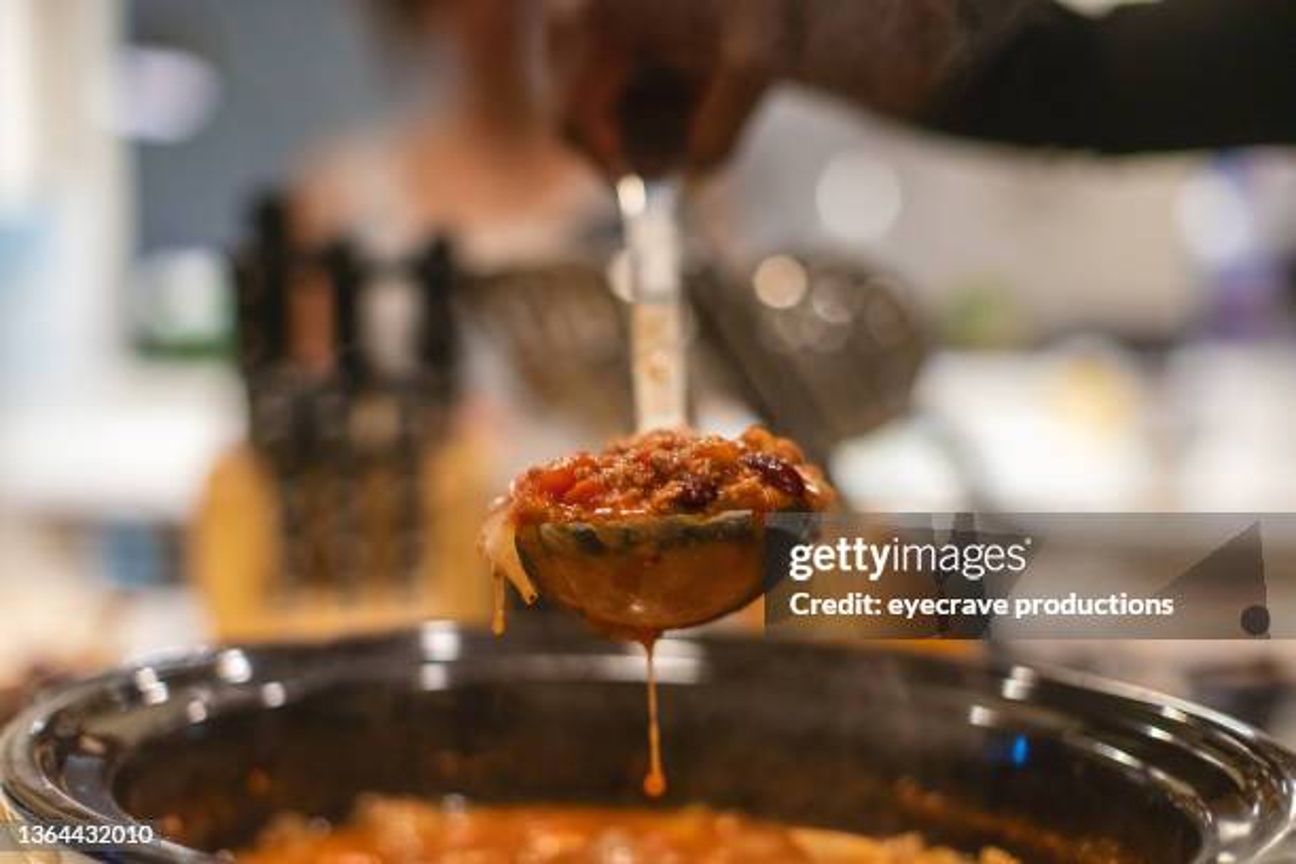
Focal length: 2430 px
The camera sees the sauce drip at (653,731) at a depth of 81.6 centimeters.
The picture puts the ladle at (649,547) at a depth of 68.1 centimeters.
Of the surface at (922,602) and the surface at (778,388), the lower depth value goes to the surface at (922,602).
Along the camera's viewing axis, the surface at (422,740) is 89.1 centimeters out.
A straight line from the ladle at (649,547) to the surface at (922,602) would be 7.9 centimeters long.
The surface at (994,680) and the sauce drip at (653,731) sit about 12.0 centimeters from each other.
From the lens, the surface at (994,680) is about 83.6 centimeters away.
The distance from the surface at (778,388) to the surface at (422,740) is 23.9 centimeters.
